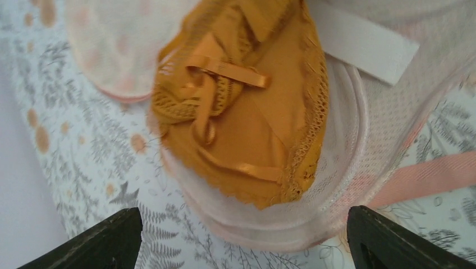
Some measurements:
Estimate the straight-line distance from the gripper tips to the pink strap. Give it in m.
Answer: 0.124 meters from the fingertips.
